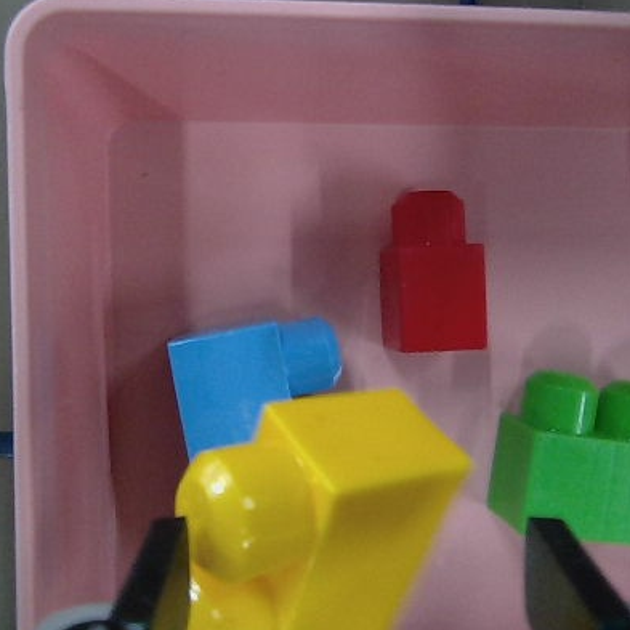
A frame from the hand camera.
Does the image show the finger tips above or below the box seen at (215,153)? below
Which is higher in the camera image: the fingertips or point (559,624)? the fingertips
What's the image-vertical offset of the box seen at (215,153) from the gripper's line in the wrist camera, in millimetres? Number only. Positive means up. +90
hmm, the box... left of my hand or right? left
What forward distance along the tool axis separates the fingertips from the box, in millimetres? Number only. 132
